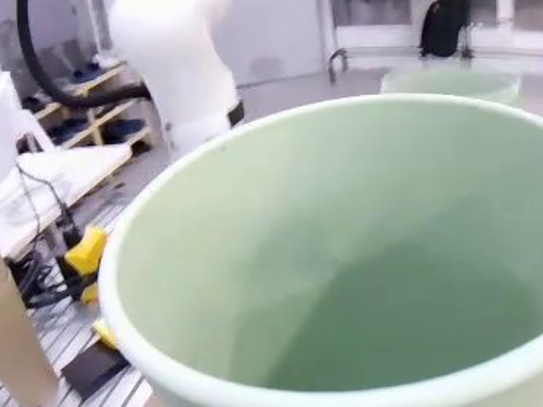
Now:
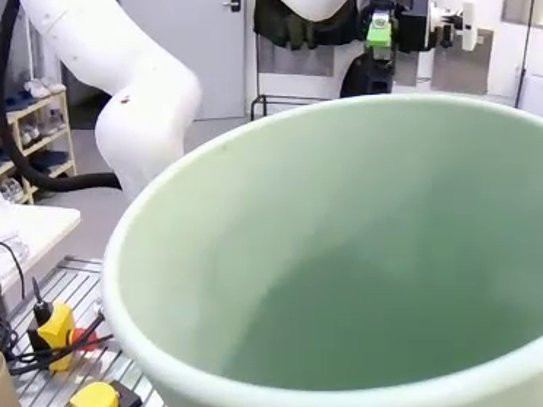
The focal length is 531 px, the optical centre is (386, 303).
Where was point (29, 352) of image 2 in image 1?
[60, 281]
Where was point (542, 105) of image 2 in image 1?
out of view
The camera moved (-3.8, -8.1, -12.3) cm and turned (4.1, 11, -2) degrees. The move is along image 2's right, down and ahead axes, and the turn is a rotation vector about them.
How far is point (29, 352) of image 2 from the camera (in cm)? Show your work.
In image 1: (60, 281)
Lens distortion: too large to triangulate
Depth by eye ≈ 69.3 cm
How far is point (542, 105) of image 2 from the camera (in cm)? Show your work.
In image 1: out of view, so can't triangulate
Depth by eye ≈ 362.3 cm
